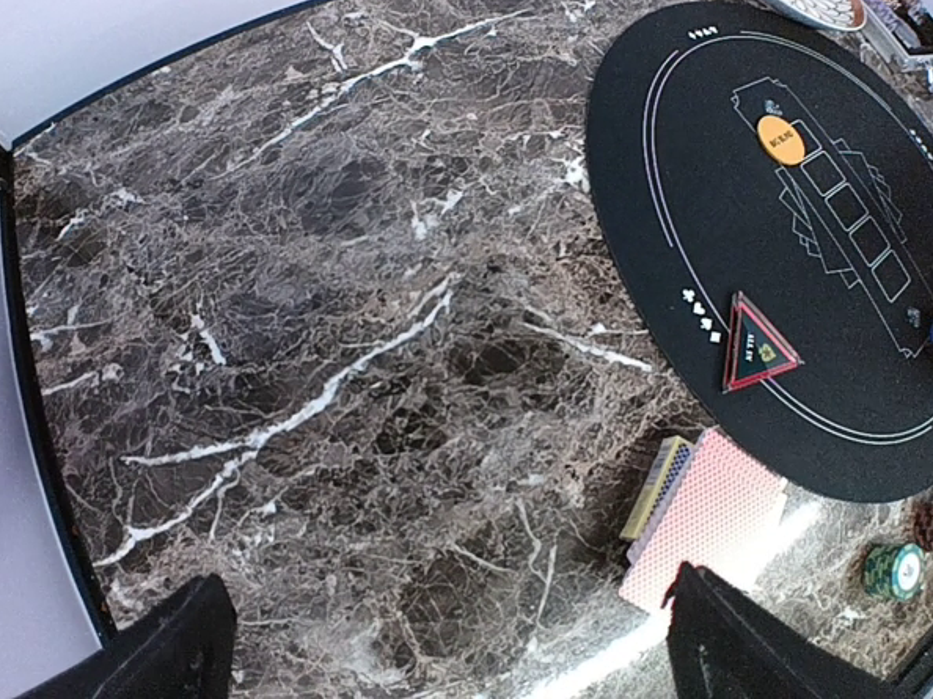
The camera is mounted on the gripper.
side shift to align with the card deck at <720, 511> (inches; use signs: + is left) = -6.0
the card deck at <720, 511> approach-axis distance ahead of gripper (inches) = 5.2
